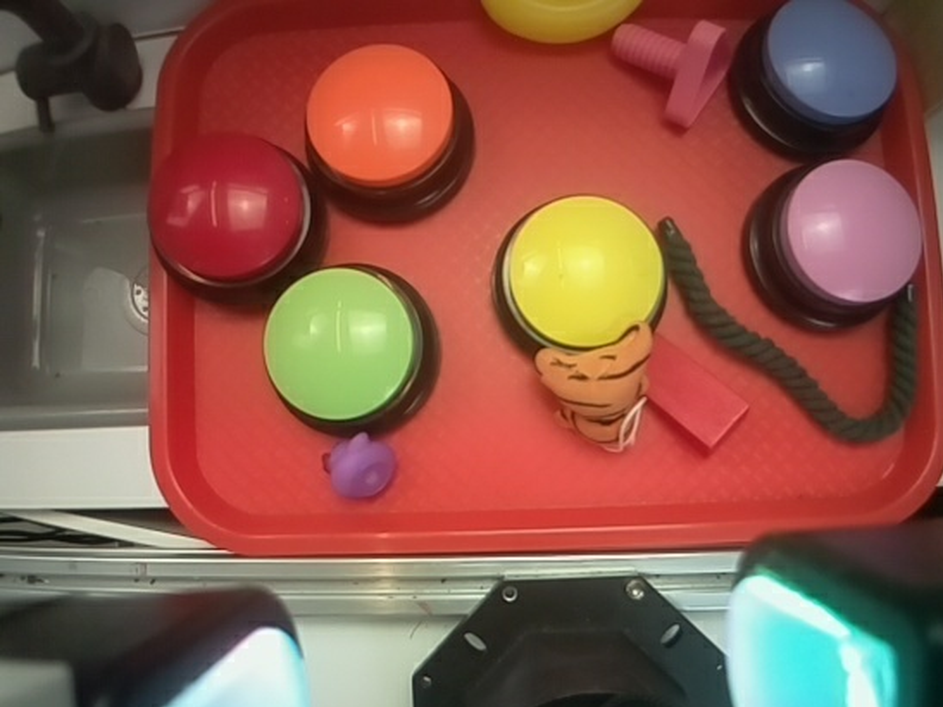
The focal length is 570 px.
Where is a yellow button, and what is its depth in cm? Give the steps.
Pixel: (587, 269)
Opposite edges: (512, 307), (653, 237)
Apparent span = √((653 - 512)² + (307 - 237)²) = 157 px
Actual span ≈ 7.1 cm
Depth = focal length × actual span / apparent span = 570 × 7.1 / 157 = 25.8 cm
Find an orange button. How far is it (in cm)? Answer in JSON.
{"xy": [380, 118], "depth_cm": 25.5}
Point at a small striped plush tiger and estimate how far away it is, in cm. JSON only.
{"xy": [597, 383], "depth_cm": 23.9}
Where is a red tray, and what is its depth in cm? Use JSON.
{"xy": [518, 509], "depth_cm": 28.8}
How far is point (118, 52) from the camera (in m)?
0.282
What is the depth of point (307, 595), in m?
0.280
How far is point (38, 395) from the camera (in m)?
0.287
